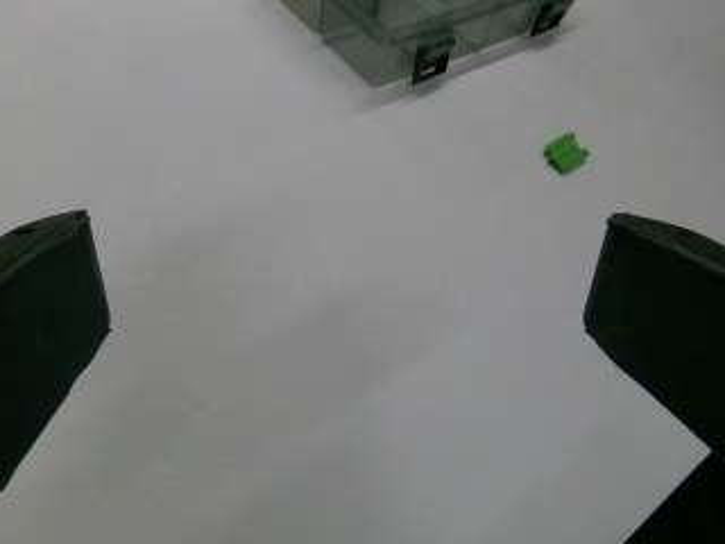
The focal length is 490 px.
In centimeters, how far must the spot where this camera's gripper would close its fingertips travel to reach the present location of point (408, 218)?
15.8

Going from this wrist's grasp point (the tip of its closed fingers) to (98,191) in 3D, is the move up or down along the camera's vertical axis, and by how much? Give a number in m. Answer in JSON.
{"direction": "up", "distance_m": 0.036}

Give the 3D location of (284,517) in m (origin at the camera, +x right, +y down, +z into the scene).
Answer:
(-0.028, 0.089, 0.175)

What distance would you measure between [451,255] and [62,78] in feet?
0.815

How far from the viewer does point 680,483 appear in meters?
0.212

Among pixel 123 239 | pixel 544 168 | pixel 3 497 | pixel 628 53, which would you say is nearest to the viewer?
pixel 3 497

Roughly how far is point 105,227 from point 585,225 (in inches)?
9.91

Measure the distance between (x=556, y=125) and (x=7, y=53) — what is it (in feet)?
1.130

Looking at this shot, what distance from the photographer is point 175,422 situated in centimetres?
18.5

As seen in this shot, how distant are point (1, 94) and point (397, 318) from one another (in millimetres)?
255

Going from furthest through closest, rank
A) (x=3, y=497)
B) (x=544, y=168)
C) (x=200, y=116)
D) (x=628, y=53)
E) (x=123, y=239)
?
(x=628, y=53) → (x=544, y=168) → (x=200, y=116) → (x=123, y=239) → (x=3, y=497)

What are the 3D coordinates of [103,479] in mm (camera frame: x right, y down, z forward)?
(-94, 75, 169)

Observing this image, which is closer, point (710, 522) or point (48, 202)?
point (710, 522)

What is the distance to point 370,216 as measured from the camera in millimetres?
258

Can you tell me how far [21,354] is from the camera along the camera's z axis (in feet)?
0.207

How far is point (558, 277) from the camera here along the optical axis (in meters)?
0.258

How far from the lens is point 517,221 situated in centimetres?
27.4

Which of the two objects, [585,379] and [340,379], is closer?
[340,379]

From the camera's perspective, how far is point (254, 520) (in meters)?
0.173

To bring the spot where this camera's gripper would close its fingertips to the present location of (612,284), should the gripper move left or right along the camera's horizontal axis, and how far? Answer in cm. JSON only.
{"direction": "right", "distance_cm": 4.8}

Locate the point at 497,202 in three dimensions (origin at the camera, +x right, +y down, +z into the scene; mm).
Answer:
(74, -38, 279)

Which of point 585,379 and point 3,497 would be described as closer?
point 3,497

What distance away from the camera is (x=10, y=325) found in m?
0.061

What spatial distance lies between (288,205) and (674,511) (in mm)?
212

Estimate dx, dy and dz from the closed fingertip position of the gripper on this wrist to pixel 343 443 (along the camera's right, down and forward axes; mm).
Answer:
(-2, 72, 86)

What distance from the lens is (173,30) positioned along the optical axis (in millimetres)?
317

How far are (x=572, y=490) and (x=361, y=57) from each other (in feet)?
0.855
